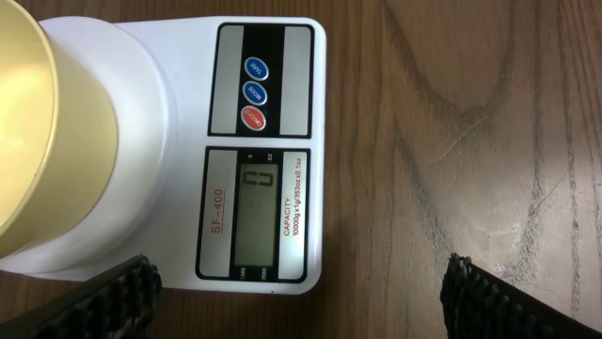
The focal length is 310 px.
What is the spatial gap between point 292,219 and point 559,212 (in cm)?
13.7

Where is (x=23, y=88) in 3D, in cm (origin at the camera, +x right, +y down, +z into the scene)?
(-15.5, -4.5, 16.7)

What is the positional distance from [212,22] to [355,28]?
0.283ft

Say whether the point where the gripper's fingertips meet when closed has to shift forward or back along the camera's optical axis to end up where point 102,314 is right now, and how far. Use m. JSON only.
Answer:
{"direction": "back", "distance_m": 0.021}

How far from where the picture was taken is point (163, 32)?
0.180 meters

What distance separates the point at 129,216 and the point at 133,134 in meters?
0.041

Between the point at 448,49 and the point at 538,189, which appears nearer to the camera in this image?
the point at 538,189

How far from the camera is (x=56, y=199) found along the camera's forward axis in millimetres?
117

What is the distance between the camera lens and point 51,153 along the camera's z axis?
106 millimetres

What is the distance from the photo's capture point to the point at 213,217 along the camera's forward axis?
0.518 feet

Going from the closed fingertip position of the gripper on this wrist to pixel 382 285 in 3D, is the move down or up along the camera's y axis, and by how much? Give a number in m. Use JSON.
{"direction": "down", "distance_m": 0.027}

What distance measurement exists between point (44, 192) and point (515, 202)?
210mm

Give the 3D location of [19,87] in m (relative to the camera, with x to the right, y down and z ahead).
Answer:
(-0.157, -0.046, 0.167)

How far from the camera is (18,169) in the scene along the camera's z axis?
0.537 feet

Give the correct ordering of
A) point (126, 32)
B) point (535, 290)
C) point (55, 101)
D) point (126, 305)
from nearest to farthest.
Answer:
point (126, 305) → point (55, 101) → point (535, 290) → point (126, 32)

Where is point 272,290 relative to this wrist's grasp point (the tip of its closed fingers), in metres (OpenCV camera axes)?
(-0.014, 0.026, 0.056)

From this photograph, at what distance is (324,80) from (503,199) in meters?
0.118

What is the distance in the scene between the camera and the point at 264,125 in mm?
166

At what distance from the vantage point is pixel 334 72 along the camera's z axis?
0.185 m

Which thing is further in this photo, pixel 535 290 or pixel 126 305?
pixel 535 290

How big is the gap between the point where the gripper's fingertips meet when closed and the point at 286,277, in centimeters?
6.0

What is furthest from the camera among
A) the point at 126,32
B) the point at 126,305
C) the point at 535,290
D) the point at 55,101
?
the point at 126,32

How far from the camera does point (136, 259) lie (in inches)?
3.55

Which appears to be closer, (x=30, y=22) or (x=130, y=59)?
(x=30, y=22)

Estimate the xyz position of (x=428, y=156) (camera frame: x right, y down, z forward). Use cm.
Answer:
(6.9, -0.7, 16.9)

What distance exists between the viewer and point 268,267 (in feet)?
0.502

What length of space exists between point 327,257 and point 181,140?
102 mm
